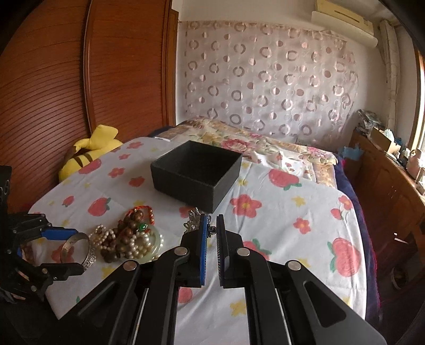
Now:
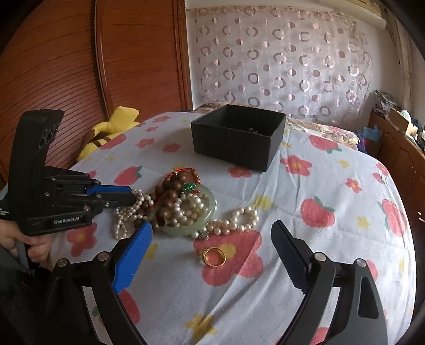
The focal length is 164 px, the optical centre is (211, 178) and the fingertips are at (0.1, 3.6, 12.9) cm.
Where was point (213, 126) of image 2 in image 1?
[167, 171]
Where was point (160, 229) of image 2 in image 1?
[118, 259]
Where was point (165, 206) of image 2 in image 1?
[122, 242]
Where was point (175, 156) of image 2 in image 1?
[139, 191]
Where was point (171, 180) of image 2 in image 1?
[130, 217]
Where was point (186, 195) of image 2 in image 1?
[139, 232]
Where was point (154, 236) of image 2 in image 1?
[114, 265]
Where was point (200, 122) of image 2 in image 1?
[157, 164]
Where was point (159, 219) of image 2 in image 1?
[117, 252]
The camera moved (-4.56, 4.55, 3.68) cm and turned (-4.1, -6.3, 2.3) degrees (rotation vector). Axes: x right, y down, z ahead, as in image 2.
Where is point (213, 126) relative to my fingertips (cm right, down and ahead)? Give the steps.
Same point in image 1: (167, 171)
Lens distortion: small
With the camera's turn undone = (167, 171) rotated by (4.1, 6.3, -2.3) degrees = (185, 161)
Parallax in y = 161 − 126 = 35 px
Pixels from centre = 161 − 178 = -17 px
Depth = (focal length × move down − pixels from centre × move ahead) ÷ parallax = (164 × 4.55 − (-17) × 3.68) ÷ 35 = (746.2 − (-62.56)) ÷ 35 = 808.76 ÷ 35 = 23.1 cm
Right of the camera ≈ 0.2 cm
Down from the camera ≈ -7.6 cm
From the fingertips = (right, down, depth) − fingertips = (0.2, -7.6, 23.1) − (0.1, 3.6, 12.9) = (0.1, -11.2, 10.2) cm
Between the fingers? no
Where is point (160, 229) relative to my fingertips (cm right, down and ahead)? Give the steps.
Same point in image 1: (118, 259)
Lens distortion: too large to triangulate
Estimated depth ≈ 14.7 cm
Right of the camera ≈ -5.0 cm
Down from the camera ≈ 4.8 cm
From the fingertips = (right, down, depth) − fingertips = (-5.0, 4.8, 14.7) − (0.1, 3.6, 12.9) = (-5.1, 1.2, 1.8) cm
Between the fingers? no
